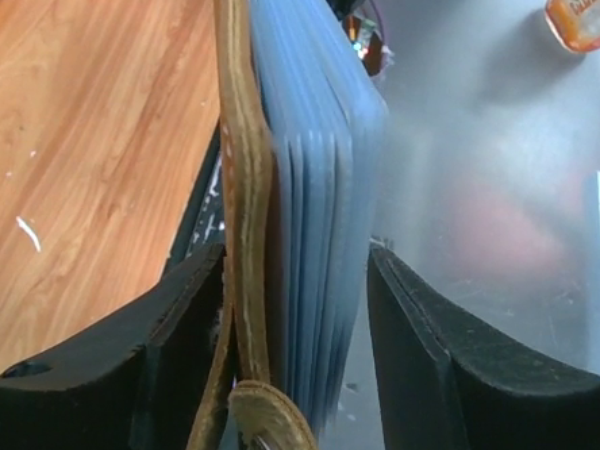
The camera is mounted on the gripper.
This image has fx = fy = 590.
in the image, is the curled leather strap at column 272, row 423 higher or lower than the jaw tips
In the image, the curled leather strap at column 272, row 423 appears lower than the jaw tips.
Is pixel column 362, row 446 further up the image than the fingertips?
No.
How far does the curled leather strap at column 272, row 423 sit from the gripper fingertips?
The curled leather strap at column 272, row 423 is 6 cm away.
